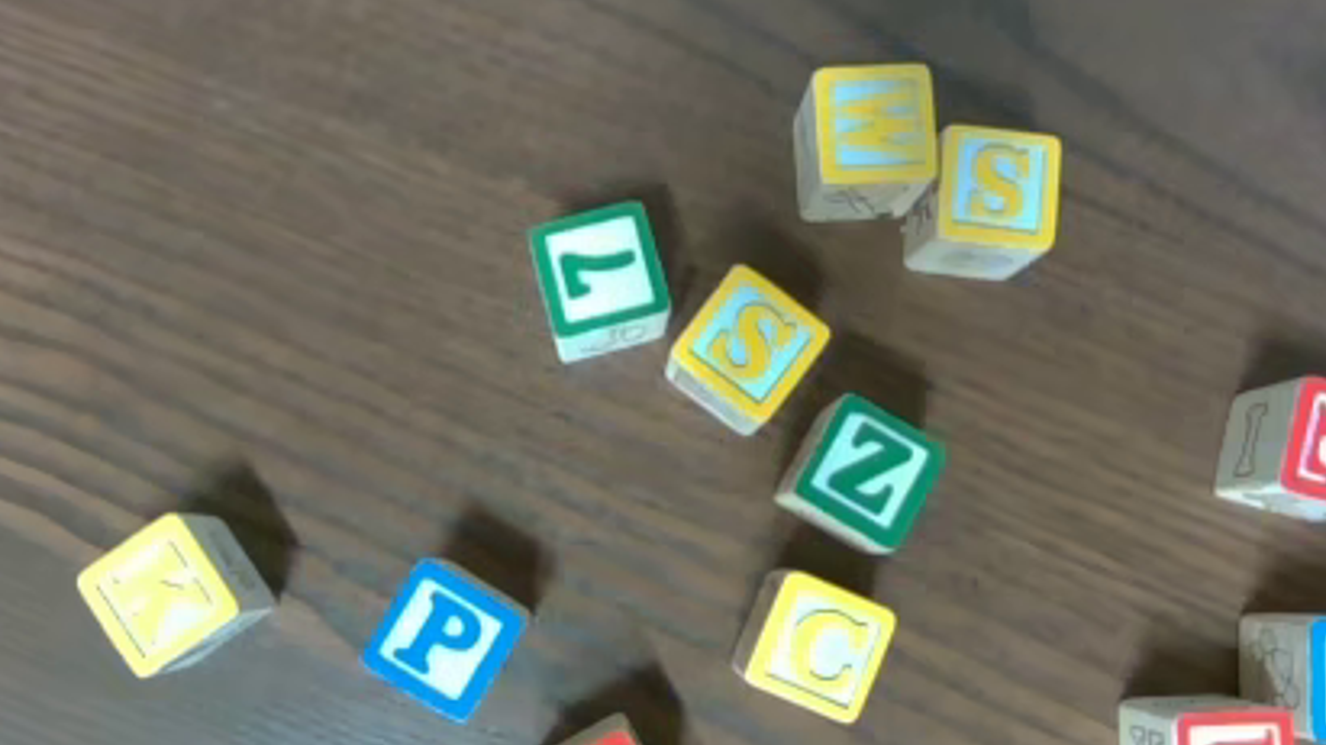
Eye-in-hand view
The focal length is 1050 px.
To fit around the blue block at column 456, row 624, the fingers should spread 31 millimeters.
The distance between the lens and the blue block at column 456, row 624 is 256 millimeters.
